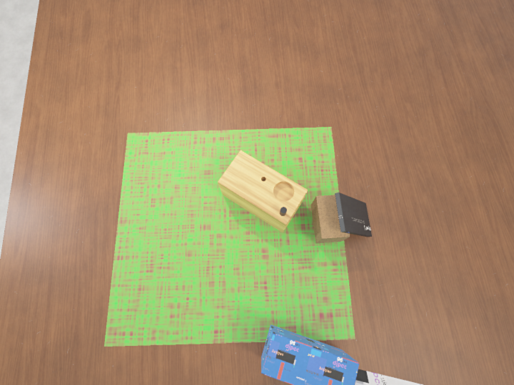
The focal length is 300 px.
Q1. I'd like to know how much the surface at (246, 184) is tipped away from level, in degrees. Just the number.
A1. 0

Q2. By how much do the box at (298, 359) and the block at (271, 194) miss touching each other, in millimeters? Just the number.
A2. 150

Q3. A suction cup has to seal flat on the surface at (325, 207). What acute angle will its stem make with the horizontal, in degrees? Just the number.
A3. 90

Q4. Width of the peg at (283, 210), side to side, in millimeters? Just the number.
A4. 10

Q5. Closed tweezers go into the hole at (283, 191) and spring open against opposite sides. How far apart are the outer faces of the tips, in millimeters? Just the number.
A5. 33

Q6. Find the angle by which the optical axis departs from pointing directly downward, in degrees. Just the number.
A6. 17

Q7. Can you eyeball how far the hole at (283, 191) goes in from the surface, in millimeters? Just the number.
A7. 10

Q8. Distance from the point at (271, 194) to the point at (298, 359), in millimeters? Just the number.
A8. 230

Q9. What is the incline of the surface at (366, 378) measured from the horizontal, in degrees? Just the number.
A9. 51

